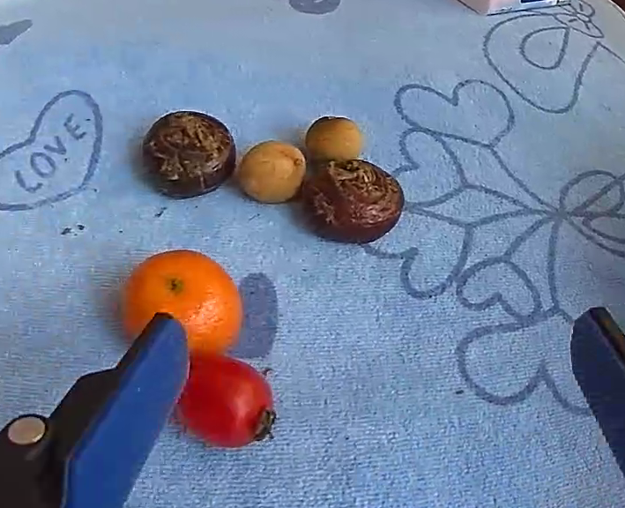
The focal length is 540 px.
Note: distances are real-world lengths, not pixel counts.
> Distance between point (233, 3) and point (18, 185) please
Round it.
20 centimetres
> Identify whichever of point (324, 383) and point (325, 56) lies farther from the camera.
point (325, 56)
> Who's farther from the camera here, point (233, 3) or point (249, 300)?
point (233, 3)
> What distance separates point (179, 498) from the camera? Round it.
15 centimetres
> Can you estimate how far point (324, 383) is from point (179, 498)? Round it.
6 centimetres
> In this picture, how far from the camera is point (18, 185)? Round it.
22 centimetres
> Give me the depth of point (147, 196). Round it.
23 centimetres
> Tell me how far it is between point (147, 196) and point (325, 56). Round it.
15 centimetres
